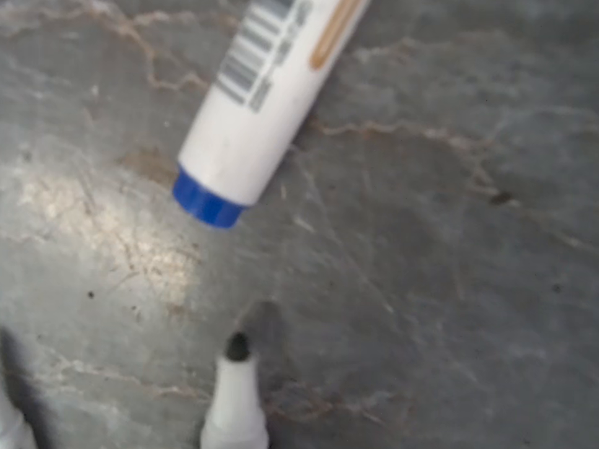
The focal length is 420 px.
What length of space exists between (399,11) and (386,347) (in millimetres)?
54

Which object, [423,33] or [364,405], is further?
[364,405]

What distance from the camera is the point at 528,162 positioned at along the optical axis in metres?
0.073

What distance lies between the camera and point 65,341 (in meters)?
0.085

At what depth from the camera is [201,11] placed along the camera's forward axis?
6.6cm

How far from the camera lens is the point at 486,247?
3.04 inches

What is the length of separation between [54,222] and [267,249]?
0.043 m

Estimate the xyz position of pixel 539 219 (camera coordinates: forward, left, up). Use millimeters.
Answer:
(76, -38, 0)

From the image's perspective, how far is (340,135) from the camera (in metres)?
0.072

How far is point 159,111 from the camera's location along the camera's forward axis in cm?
7.0

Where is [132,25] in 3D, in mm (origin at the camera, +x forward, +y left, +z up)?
(66, 28, 31)

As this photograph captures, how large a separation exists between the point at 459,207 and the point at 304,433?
54mm

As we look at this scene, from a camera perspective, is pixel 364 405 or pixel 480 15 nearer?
pixel 480 15

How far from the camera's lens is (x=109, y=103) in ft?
0.230

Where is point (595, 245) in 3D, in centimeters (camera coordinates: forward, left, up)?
(7.7, -4.7, -0.4)

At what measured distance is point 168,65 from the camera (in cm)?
6.8

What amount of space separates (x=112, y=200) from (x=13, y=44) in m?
0.030

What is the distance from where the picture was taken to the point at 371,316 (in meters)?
0.081

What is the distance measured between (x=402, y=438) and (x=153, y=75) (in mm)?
82

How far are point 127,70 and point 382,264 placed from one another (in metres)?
0.055
